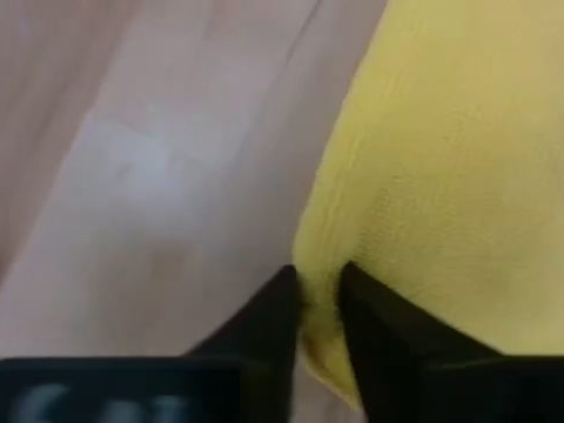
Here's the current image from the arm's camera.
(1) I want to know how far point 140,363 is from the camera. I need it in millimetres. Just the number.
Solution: 35
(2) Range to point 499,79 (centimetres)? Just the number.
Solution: 10.3
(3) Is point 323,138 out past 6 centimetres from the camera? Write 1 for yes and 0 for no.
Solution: 1
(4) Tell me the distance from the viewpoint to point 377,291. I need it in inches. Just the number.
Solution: 3.3
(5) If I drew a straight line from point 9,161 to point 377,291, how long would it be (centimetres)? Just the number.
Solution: 10.3
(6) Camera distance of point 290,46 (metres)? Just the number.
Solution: 0.104
